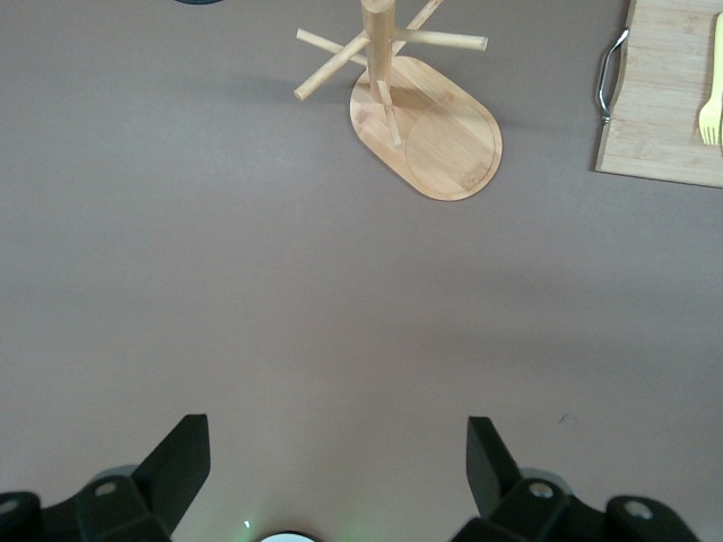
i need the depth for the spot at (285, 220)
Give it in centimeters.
61.4 centimeters
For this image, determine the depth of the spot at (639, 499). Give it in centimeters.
9.9 centimeters
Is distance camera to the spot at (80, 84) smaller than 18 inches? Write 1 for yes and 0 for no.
0
